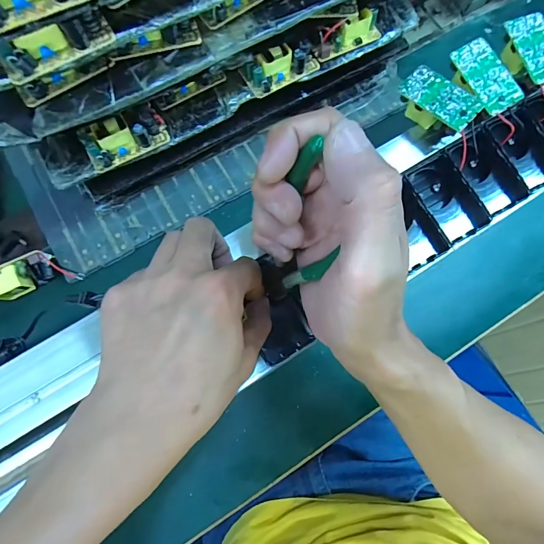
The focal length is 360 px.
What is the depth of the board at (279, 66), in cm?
30.2
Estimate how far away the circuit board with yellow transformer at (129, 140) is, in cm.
28.3
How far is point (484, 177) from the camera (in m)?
0.292
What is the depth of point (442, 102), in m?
0.292
